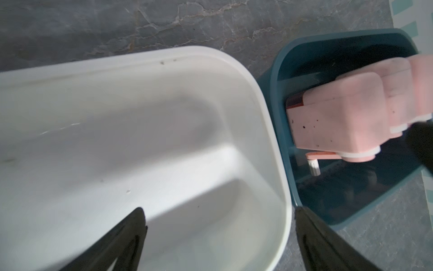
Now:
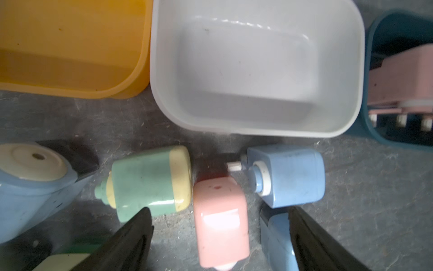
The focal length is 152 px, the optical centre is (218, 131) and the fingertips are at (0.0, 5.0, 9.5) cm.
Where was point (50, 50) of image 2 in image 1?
out of view
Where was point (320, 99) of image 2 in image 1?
[245, 174]
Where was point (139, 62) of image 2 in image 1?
out of view
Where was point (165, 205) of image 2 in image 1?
out of view
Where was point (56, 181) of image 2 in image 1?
out of view
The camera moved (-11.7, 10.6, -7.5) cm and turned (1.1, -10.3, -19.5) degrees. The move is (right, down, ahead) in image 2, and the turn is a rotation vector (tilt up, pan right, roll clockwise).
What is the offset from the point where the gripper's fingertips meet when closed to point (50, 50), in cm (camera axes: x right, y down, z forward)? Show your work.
Same point in image 1: out of view, so can't triangulate
Estimated depth ≈ 18.4 cm
Right of the camera ≈ -20.5 cm
Down from the camera ≈ -9.2 cm
From the fingertips = (right, down, depth) − fingertips = (-20.5, -9.2, 18.4) − (0.0, 5.0, 9.5) = (-20.5, -14.2, 8.9) cm
Would closing now pinch that exact spot? no
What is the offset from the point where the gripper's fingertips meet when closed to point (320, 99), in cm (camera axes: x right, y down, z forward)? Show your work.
Same point in image 1: (245, 174)
Lens distortion: small
With the camera's turn undone = (245, 174) rotated by (-1.1, 10.3, 19.5) degrees = (257, 191)
Disparity in y = 191 − 99 = 92 px
Pixels from centre = 191 − 131 = 60 px
Depth = (focal length × move down − pixels from centre × move ahead) ÷ disparity = (152 × 10.6 − 60 × (-7.5)) ÷ 92 = (1611.2 − (-450)) ÷ 92 = 2061.2 ÷ 92 = 22.4 cm
Right of the camera ≈ 15.1 cm
Down from the camera ≈ -4.4 cm
From the fingertips = (right, down, depth) − fingertips = (15.1, -4.4, 22.4) − (0.0, 5.0, 9.5) = (15.1, -9.4, 12.9) cm
Would closing now pinch that exact spot? no
